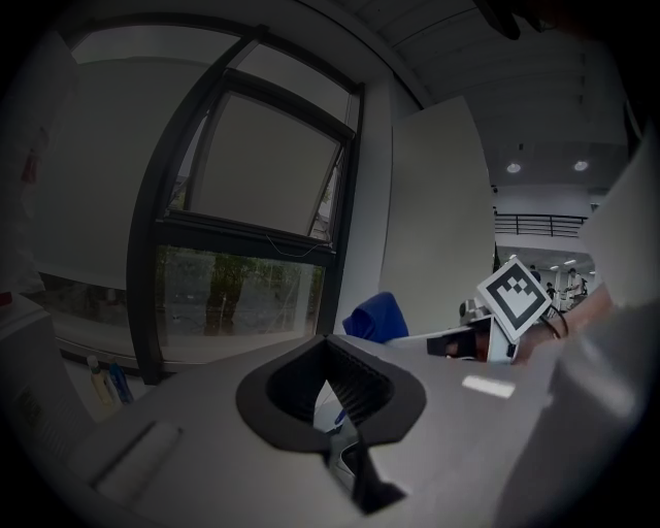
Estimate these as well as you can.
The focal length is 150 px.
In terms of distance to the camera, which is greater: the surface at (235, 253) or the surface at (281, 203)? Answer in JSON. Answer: {"value": "surface at (281, 203)"}
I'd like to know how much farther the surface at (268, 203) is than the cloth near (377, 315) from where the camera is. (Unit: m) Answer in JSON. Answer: {"value_m": 0.694}
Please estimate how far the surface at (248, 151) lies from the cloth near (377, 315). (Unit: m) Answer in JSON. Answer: {"value_m": 0.981}
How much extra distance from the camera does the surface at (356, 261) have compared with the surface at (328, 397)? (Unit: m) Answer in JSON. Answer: {"value_m": 0.271}
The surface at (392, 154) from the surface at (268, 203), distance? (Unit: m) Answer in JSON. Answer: {"value_m": 0.738}
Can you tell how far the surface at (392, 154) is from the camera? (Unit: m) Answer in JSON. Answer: {"value_m": 0.678}
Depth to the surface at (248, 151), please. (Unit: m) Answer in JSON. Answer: {"value_m": 0.692}
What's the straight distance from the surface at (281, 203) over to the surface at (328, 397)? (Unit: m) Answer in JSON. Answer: {"value_m": 1.036}
